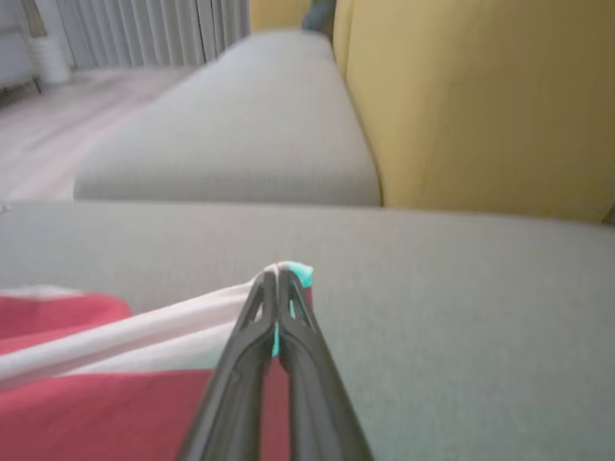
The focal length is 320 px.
(1) Pixel (297, 56) — depth?
Solution: 136.7 cm
(2) From the camera's point of view, is pixel (500, 404) or pixel (60, 225) farther away?
Solution: Pixel (60, 225)
(3) Based on this photo, what's the distance between pixel (297, 56) and pixel (252, 153)?
Solution: 100.7 cm
(4) how far apart pixel (500, 404) and pixel (172, 77)
Solution: 337.1 cm
(5) Please tell me the depth of pixel (382, 368) as seen from the camera.
Solution: 19.6 cm
(6) I want to know how far pixel (382, 368) is from pixel (60, 225).
Solution: 35.2 cm
